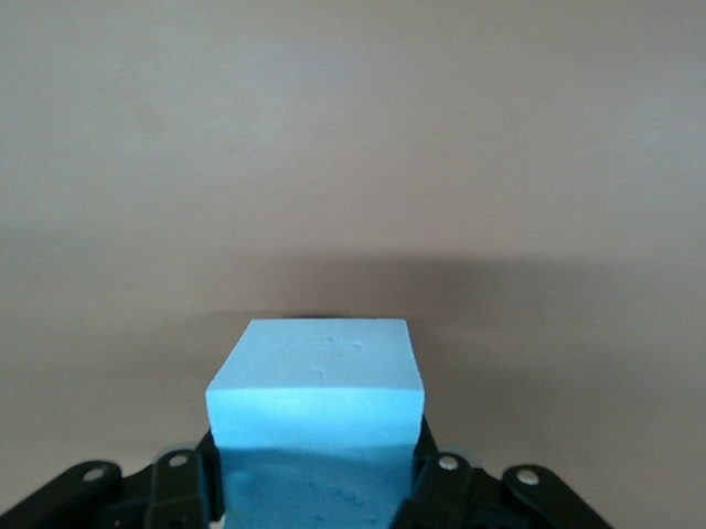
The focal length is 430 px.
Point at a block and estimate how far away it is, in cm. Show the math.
Location: (314, 401)
Opposite edges: (211, 423), (420, 423)
Size in pixels = 420 - 211 = 209 px
Physical size ≈ 6.1 cm
Depth = focal length * physical size / size in pixels = 430 * 6.1 / 209 = 12.6 cm
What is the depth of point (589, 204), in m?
0.197
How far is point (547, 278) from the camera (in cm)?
20.3
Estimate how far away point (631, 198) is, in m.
0.197
